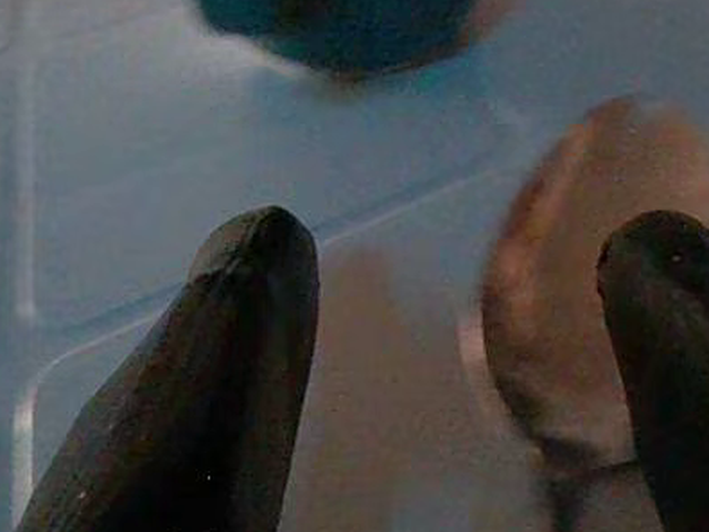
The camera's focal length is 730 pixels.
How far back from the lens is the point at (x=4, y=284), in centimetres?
13.9

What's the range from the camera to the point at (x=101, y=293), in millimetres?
135

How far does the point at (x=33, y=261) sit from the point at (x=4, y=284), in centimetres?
0.6

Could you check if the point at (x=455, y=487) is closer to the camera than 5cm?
nope

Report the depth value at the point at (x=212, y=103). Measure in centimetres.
17.0

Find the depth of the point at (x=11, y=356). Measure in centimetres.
12.8

